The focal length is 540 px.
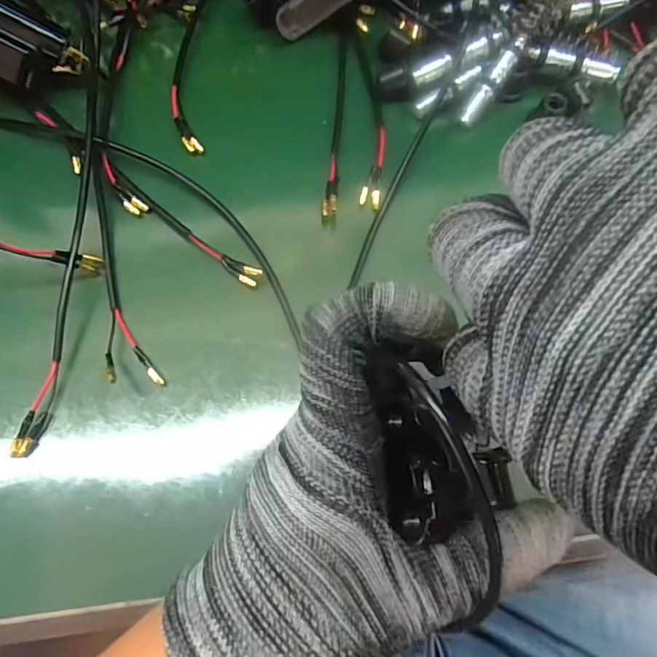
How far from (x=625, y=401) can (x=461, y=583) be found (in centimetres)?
9.4

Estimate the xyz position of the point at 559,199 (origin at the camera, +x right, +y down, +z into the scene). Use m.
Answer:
(0.045, -0.025, 0.106)

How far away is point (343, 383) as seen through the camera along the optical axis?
0.538ft

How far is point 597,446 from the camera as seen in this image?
0.311 ft

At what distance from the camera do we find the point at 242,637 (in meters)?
0.164

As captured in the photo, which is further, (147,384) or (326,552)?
(147,384)

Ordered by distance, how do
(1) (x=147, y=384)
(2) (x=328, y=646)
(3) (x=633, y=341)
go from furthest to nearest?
(1) (x=147, y=384) → (2) (x=328, y=646) → (3) (x=633, y=341)

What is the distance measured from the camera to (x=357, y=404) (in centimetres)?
16.6

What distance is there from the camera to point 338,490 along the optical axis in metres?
0.164

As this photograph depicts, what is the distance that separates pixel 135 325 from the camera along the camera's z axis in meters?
0.263

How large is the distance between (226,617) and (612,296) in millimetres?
145

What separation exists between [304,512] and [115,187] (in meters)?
0.201

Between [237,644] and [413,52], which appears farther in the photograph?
[413,52]

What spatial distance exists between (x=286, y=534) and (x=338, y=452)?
2.9 cm

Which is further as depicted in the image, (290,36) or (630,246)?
(290,36)

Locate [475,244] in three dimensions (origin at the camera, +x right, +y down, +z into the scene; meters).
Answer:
(0.033, -0.019, 0.121)

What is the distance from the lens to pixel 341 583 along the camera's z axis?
0.159 metres

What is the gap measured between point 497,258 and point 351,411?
0.231ft

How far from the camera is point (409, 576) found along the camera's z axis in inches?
6.31

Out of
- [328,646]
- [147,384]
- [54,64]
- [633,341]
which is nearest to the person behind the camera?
[633,341]

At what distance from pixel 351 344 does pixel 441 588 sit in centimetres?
7.6

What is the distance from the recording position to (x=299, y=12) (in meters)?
0.307

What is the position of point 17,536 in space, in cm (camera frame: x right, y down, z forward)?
(-46.4, 31.0, 81.2)
